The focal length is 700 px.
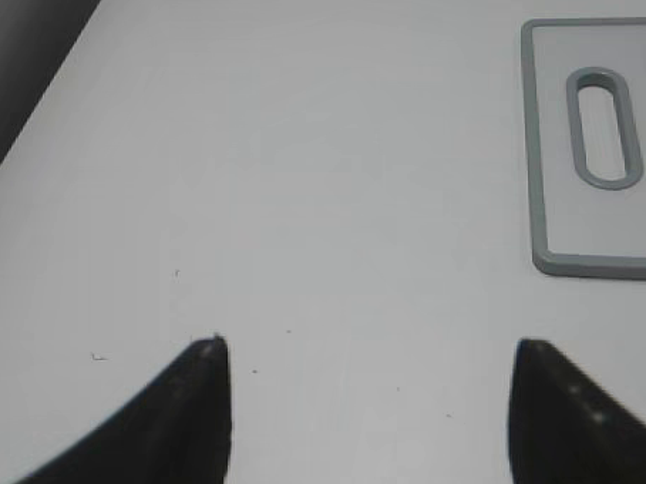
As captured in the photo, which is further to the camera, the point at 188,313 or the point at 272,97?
the point at 272,97

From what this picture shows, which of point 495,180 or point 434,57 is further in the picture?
point 434,57

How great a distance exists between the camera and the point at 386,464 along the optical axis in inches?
13.45

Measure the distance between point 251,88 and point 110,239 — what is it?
158mm

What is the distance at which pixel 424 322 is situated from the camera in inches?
15.15

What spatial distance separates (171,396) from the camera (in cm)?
9.8

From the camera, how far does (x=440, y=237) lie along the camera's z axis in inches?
16.46

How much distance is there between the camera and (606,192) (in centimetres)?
41.5

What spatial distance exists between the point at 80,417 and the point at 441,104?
0.302 metres

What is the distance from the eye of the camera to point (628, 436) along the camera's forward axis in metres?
0.086

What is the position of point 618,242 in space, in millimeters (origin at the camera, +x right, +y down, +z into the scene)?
(168, 0, 392)

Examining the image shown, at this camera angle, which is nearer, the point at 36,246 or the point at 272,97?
the point at 36,246

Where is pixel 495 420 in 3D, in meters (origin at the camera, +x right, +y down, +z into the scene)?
(0.085, 0.087, 0.346)

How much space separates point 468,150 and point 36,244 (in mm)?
288

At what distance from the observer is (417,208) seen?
1.422 ft

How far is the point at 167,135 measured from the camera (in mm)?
509

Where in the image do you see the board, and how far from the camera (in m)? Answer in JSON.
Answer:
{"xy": [542, 143], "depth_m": 0.447}

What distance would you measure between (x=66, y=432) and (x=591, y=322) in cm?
28.1
